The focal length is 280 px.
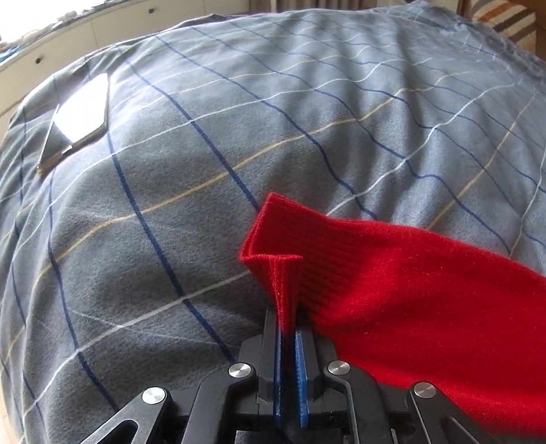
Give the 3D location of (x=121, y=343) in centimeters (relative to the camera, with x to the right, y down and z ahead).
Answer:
(-5.6, 4.3, 8.4)

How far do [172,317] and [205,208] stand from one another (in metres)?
0.050

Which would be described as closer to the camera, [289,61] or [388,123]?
[388,123]

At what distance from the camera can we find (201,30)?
0.309 meters

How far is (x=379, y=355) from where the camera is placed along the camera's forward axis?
8.8 centimetres

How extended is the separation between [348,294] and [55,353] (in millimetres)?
125

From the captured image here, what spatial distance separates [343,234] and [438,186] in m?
0.078

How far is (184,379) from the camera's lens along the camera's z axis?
0.081 m

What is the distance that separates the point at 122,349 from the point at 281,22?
0.418 meters

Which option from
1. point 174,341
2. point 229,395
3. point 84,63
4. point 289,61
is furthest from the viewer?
point 84,63

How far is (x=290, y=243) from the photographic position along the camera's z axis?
0.109m

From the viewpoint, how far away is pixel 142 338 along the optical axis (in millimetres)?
86

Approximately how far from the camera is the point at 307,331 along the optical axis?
87mm

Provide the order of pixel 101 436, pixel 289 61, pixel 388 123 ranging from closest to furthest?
pixel 101 436 < pixel 388 123 < pixel 289 61

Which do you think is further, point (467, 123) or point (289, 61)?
point (289, 61)

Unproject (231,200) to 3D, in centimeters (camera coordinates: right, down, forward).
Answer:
(-1.9, -1.0, 12.4)

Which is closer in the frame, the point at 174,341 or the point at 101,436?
the point at 101,436

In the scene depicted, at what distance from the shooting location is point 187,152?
0.140 meters

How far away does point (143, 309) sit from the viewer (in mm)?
92

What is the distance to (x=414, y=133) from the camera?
0.170 metres

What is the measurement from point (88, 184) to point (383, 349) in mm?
163

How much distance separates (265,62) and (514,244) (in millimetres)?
251

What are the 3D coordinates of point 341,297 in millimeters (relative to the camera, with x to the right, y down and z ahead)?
(26, 29, 102)
